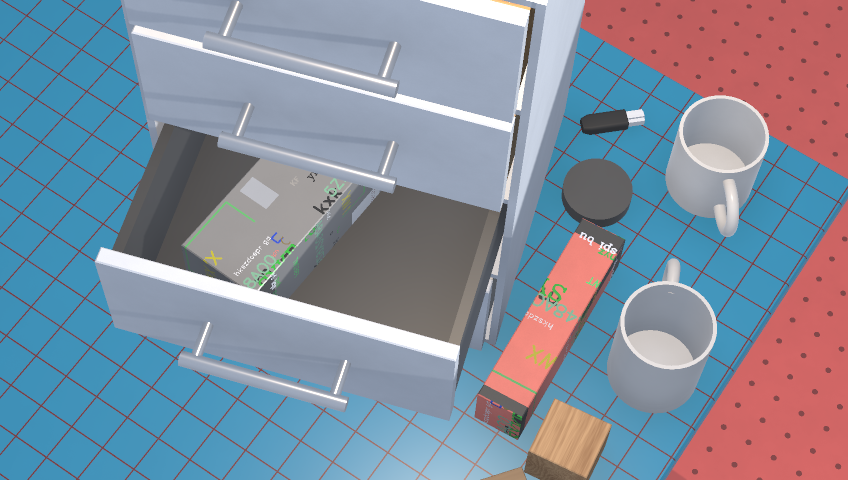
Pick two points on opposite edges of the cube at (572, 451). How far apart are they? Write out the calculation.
Actual span ≈ 4.9 cm
Edges: (537, 434), (596, 462)
Span in the image = √((596 - 537)² + (462 - 434)²) = 65 px
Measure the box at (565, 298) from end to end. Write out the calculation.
Actual span ≈ 18.4 cm
Edges: (492, 426), (605, 230)
Span in the image = √((605 - 492)² + (426 - 230)²) = 226 px
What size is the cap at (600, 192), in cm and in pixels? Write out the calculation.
Actual span ≈ 5.8 cm
Edges: (563, 185), (631, 198)
Span in the image = √((631 - 563)² + (198 - 185)²) = 69 px
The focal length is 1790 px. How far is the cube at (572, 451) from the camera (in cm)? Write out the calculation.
Depth = focal length · actual span / span in the image = 1790 · 4.9 / 65 = 134.9 cm
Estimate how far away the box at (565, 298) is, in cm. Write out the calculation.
Depth = focal length · actual span / span in the image = 1790 · 18.4 / 226 = 145.7 cm
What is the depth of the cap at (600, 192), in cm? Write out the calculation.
Depth = focal length · actual span / span in the image = 1790 · 5.8 / 69 = 150.5 cm
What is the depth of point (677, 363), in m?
1.45
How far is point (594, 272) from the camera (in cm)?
143.7
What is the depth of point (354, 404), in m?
1.43
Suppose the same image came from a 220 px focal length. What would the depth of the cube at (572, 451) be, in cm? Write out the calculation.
Depth = focal length · actual span / span in the image = 220 · 4.9 / 65 = 16.6 cm
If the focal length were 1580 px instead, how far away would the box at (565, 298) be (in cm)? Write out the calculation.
Depth = focal length · actual span / span in the image = 1580 · 18.4 / 226 = 128.6 cm
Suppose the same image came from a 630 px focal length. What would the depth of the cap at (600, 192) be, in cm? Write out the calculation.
Depth = focal length · actual span / span in the image = 630 · 5.8 / 69 = 53.0 cm
